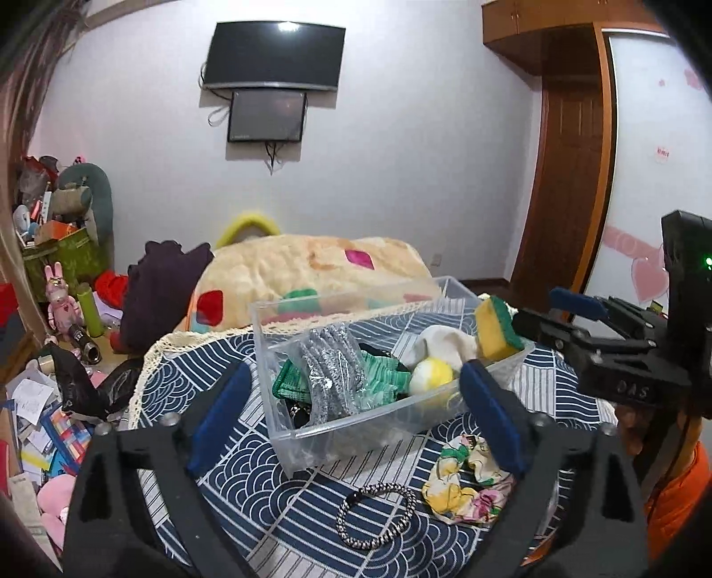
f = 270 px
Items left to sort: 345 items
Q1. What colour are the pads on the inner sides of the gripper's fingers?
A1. The pads on the gripper's fingers are blue.

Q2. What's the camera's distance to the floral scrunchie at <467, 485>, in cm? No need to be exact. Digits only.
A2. 17

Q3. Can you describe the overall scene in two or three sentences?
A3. A clear plastic bin filled with assorted items sits on a patterned cloth in a lived-in room, with parts of robotic grippers in view. Behind it are a patterned blanket and a pale wall with dark screens mounted on it. The left side of the room is cluttered with toys, papers and other belongings.

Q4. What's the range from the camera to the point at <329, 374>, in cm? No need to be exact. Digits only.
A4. 19

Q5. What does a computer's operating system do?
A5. An operating system manages the computer's hardware and lets other programs run on it.

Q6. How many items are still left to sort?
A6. There are 345 items left to sort.

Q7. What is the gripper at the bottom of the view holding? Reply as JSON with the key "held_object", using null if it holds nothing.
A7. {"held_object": null}

